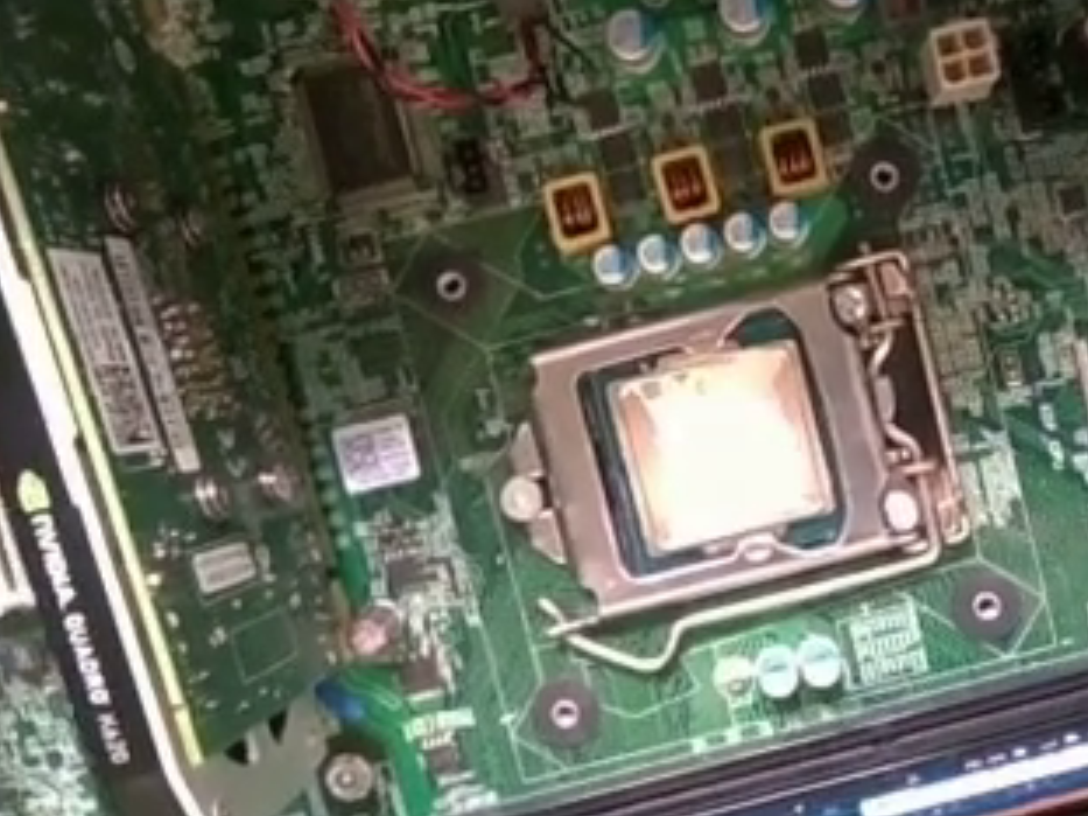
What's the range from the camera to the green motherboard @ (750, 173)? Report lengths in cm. 23.0 centimetres
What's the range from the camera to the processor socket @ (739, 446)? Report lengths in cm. 23.1 centimetres
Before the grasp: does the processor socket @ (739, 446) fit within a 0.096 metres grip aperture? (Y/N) Y
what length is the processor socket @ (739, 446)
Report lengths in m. 0.073 metres
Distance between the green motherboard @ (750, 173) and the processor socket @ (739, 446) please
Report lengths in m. 0.045 metres
